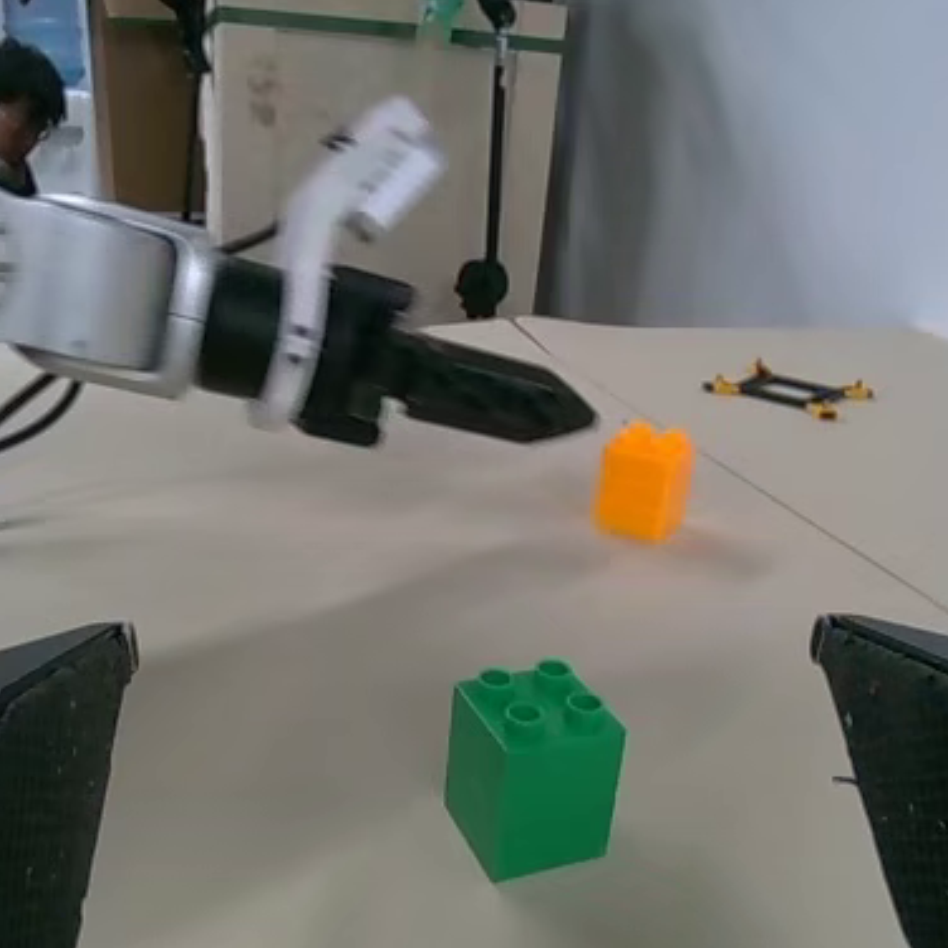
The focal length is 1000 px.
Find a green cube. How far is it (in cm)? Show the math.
Location: (535, 745)
Endpoints: (525, 873), (545, 660)
Apparent size = sqrt((545 - 525)^2 + (873 - 660)^2) = 214 px
Real size: about 5.3 cm
Depth = focal length * real size / apparent size = 1000 * 5.3 / 214 = 24.8 cm
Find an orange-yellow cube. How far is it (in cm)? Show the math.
Location: (646, 462)
Endpoints: (635, 537), (653, 430)
Apparent size = sqrt((653 - 635)^2 + (537 - 430)^2) = 109 px
Real size: about 4.6 cm
Depth = focal length * real size / apparent size = 1000 * 4.6 / 109 = 42.2 cm
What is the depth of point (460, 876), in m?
0.244
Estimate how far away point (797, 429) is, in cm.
58.8
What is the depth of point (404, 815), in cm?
26.1
